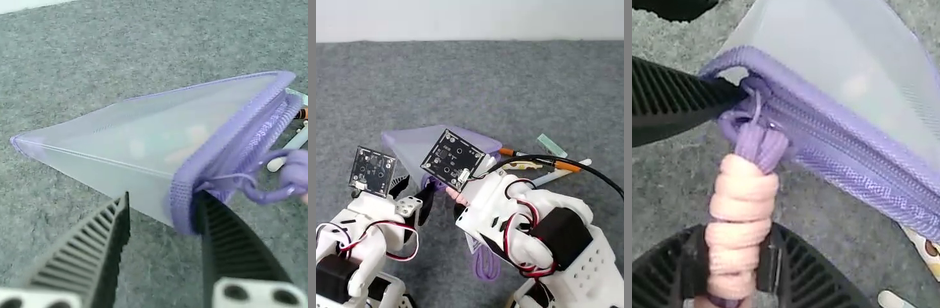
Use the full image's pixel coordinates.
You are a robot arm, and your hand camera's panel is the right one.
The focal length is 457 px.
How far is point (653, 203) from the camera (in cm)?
28.9
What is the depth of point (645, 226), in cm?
28.5
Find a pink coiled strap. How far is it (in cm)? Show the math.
Location: (740, 199)
Endpoints: (706, 239), (758, 249)
Size in pixels = √((758 - 706)² + (249 - 239)²) = 53 px
Physical size ≈ 1.5 cm
Depth = focal length × physical size / size in pixels = 457 × 1.5 / 53 = 12.9 cm
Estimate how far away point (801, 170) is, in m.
0.308
